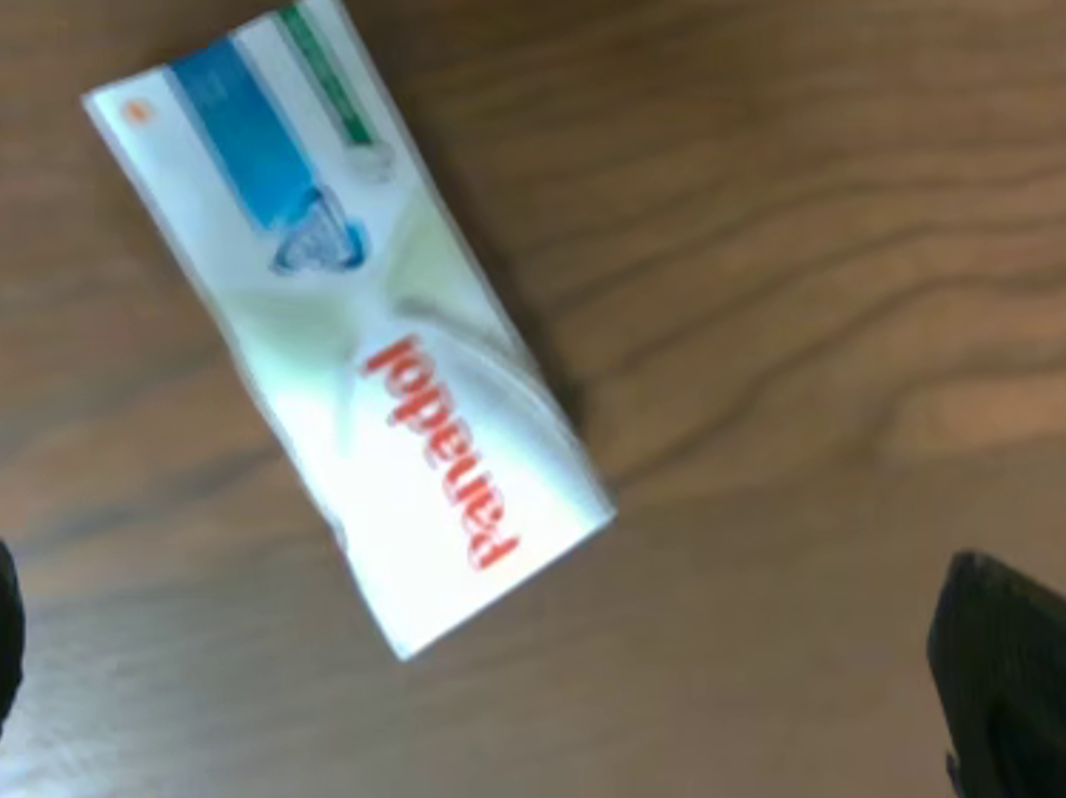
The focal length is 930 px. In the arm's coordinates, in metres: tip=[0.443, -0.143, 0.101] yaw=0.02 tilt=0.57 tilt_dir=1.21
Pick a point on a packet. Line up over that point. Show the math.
Packet: at (257, 132)
Going straight down, the gripper lands at: (376, 510)
Offset right in the image ≈ -0.024 m
Offset up in the image ≈ 0.069 m
Image right, in the arm's axes = (cos(yaw), sin(yaw)) = (cos(0.02), sin(0.02)) = (1.000, 0.020)
Image up, in the arm's axes = (-sin(yaw), cos(yaw)) = (-0.020, 1.000)
Move = offset right · image right + offset up · image up = -0.024 · (1.000, 0.020) + 0.069 · (-0.020, 1.000) = (-0.025, 0.069) m
Goal = tip + move = (0.443, -0.143) + (-0.025, 0.069) = (0.418, -0.074) m
Length of the move = √((-0.025)² + 0.069²) = 0.073 m
Lined up to begin with (within 0.02 m)? 0.073 ≥ 0.02, so no
